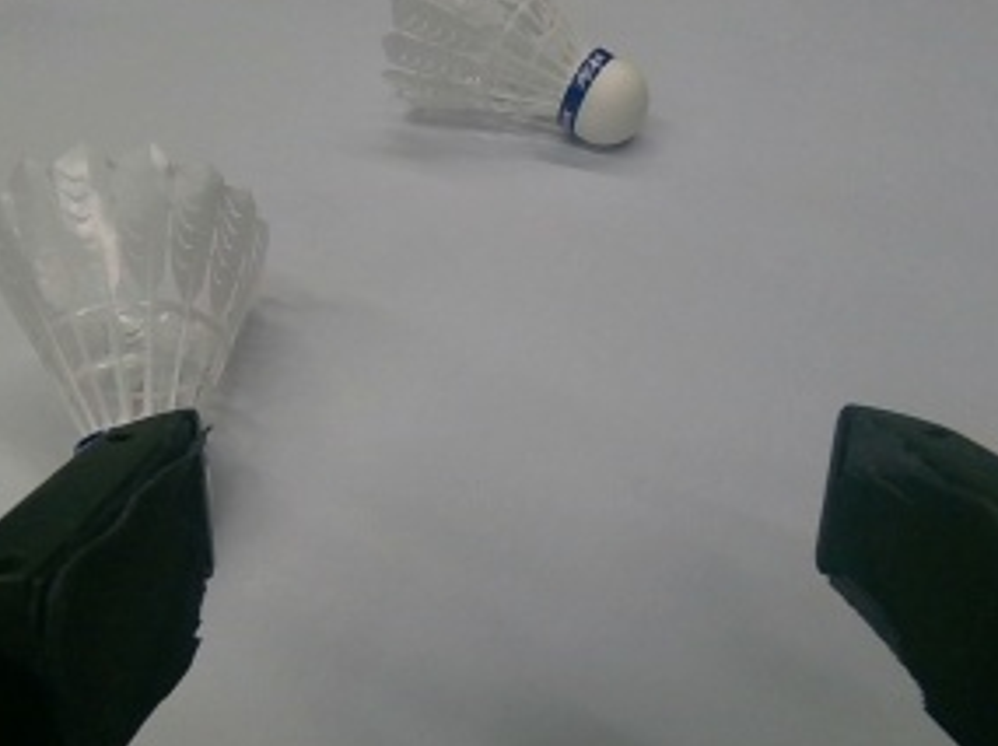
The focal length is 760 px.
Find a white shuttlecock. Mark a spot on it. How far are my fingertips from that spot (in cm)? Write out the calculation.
Where the fingertips would meet: at (510, 439), depth: about 11.2 cm
White shuttlecock: at (484, 54), depth: about 23.2 cm
Forward = object depth - fingertip depth = 23.2 - 11.2 = 12.0 cm
Right of the fingertips: about 0.2 cm
Down from the fingertips: about -11.1 cm
Straight-line distance = sqrt(forward^2 + right^2 + down^2) = sqrt(12.0^2 + 0.2^2 + (-11.1)^2) = 16.3 cm
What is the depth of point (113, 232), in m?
0.155
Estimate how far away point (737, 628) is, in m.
0.140
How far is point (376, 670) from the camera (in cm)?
14.0
